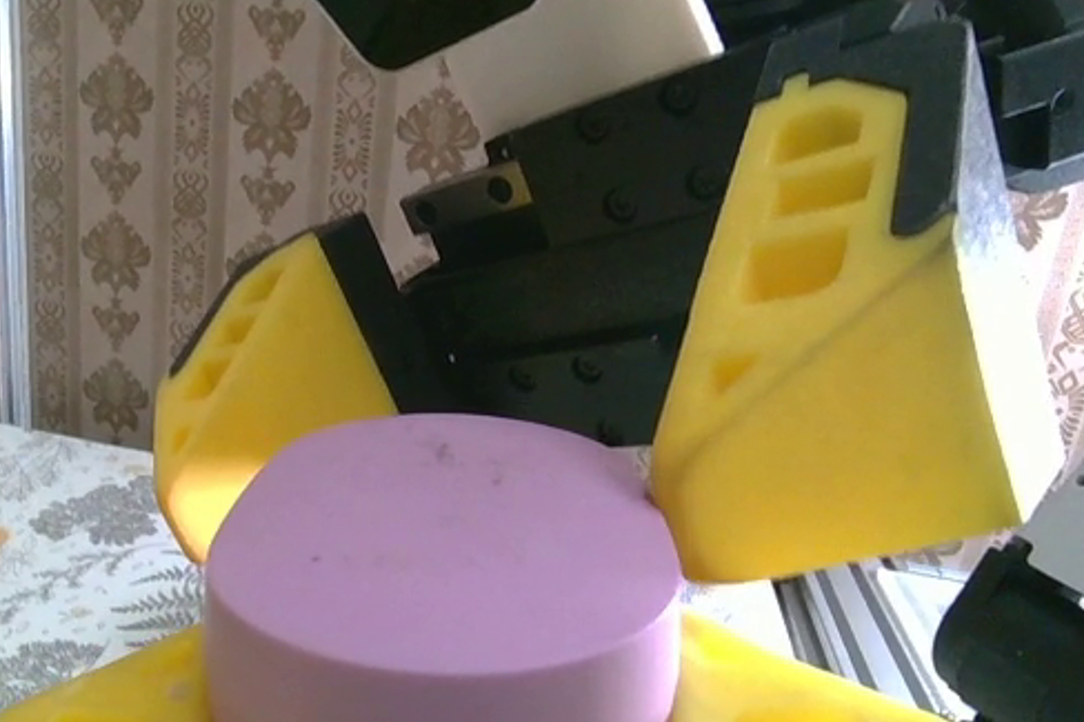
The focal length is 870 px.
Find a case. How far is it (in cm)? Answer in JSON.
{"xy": [447, 660], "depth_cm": 6.1}
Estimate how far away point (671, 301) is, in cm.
15.8
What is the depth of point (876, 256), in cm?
8.1
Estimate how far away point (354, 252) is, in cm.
17.6
